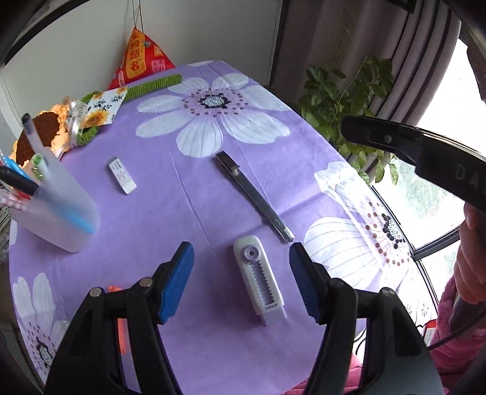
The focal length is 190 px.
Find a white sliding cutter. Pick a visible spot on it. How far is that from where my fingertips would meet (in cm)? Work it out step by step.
Where the fingertips would meet: pixel (243, 247), depth ≈ 13.1 cm
White sliding cutter: pixel (259, 279), depth ≈ 14.1 cm
Ahead = object depth - fingertip depth = 14.1 - 13.1 = 1.0 cm
Right of the fingertips ≈ 1.3 cm
Down from the fingertips ≈ 3.1 cm
Distance = sqrt(ahead^2 + right^2 + down^2) = sqrt(1.0^2 + 1.3^2 + 3.1^2) = 3.5 cm
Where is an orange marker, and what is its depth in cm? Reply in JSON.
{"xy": [121, 331], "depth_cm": 10.8}
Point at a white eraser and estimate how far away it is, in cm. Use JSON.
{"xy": [121, 175], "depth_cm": 18.3}
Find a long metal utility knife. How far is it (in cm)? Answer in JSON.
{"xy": [254, 196], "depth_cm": 18.8}
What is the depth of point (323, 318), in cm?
6.0
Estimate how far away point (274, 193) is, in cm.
19.6
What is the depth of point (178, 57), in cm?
48.6
